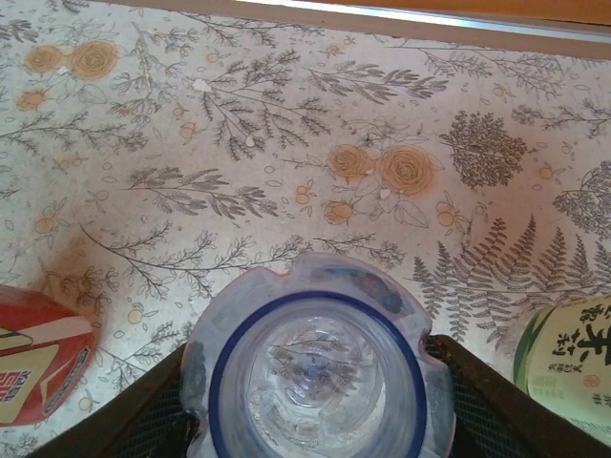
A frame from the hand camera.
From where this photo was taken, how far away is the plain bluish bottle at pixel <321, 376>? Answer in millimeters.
Approx. 76mm
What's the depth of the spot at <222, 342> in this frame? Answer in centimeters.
Approx. 7.6cm
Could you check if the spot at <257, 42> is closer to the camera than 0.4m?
Yes
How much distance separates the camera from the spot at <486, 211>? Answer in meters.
Approx. 0.249m
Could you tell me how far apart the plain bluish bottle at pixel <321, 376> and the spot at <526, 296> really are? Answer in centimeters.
Approx. 20.6cm
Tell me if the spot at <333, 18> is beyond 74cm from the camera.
No
